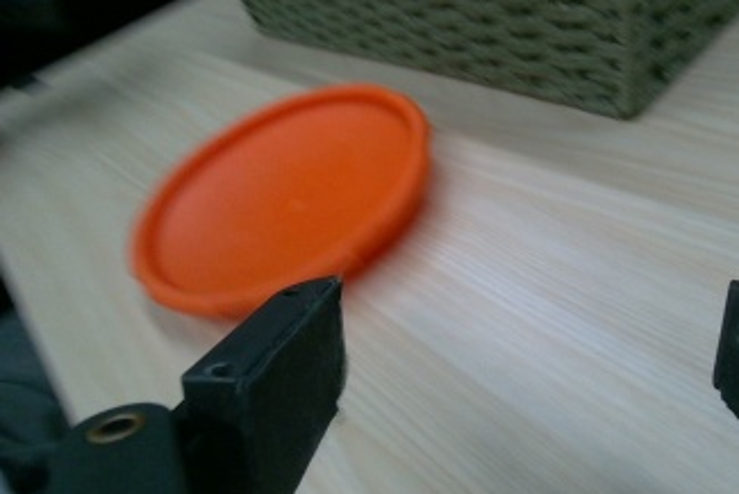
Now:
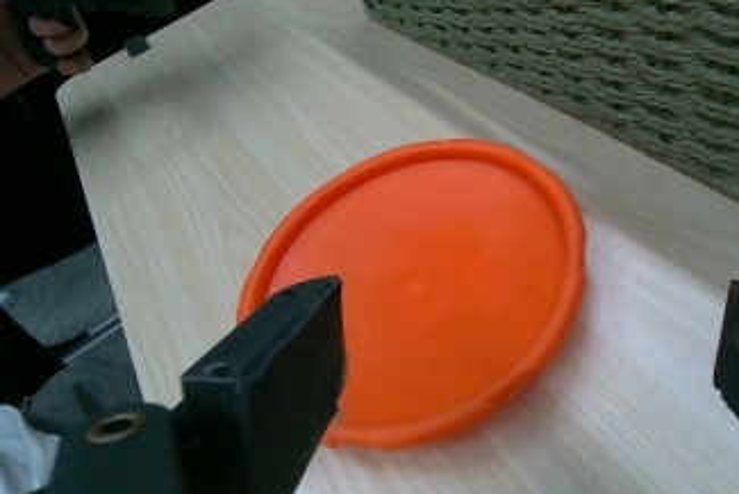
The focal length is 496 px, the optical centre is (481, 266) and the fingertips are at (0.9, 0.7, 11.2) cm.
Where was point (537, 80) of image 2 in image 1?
[398, 47]
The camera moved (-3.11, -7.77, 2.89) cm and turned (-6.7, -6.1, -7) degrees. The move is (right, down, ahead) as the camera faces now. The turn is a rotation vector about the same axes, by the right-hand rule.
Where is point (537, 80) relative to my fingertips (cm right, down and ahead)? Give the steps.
Same point in image 1: (398, 47)
Lens distortion: small
Corrected for the turn = (398, 47) rotated by (6.7, 6.1, 7) degrees = (480, -30)
Parallax in y = -30 - 80 = -110 px
Pixels from centre = -30 - 266 = -296 px
Depth = (focal length * move down - pixels from centre * move ahead) / parallax = (496 * (-7.77) - (-296) * 2.89) / (-110) = (-3853.92 - (-855.44)) / (-110) = -2998.48 / (-110) = 27.3 cm
Right of the camera = (x - centre x) * depth / focal length = (537 - 481) * 27.3 / 496 = 3.1 cm
Down from the camera = (y - centre y) * depth / focal length = (80 - 266) * 27.3 / 496 = -10.2 cm
From the fingertips = (right, down, depth) - fingertips = (3.1, -10.2, 27.3) - (0.9, 0.7, 11.2) = (2.2, -10.9, 16.1) cm
Would closing now pinch that exact spot? no
